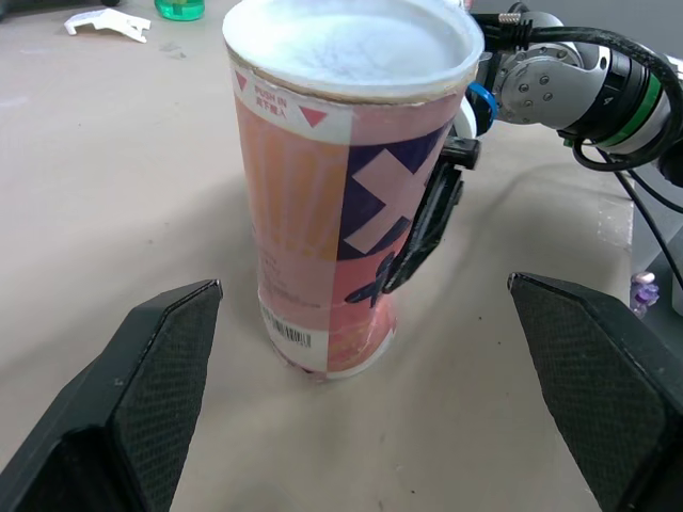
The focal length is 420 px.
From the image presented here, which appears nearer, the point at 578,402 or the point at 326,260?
the point at 578,402

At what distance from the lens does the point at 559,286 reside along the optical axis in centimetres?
8.4

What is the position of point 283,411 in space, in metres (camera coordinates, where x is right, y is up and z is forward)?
(-0.025, -0.066, 0.178)

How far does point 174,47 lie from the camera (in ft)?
1.595

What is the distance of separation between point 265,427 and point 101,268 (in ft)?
0.418

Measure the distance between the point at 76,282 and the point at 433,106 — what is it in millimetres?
203

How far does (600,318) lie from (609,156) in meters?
0.301

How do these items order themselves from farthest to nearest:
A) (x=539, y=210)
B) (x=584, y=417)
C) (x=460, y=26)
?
1. (x=539, y=210)
2. (x=460, y=26)
3. (x=584, y=417)

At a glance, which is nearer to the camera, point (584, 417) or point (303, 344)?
point (584, 417)

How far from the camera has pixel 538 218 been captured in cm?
31.7

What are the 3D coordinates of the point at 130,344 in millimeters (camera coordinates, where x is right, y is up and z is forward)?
(-34, -14, 67)

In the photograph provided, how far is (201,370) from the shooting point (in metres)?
0.090

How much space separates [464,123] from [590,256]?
0.156 meters

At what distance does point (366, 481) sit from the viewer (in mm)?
161

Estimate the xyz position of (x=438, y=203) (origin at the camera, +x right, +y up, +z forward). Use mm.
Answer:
(42, 23, 182)

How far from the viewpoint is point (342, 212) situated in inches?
4.56

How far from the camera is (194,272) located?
229 mm

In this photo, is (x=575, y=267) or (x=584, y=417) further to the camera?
(x=575, y=267)

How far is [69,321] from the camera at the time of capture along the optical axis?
19.6cm

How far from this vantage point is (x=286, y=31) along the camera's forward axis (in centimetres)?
10.8

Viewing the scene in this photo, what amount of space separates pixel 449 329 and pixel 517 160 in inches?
9.03

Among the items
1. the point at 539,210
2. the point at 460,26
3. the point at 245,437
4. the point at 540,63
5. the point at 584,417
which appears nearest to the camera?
the point at 584,417

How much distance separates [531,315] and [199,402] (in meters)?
0.076
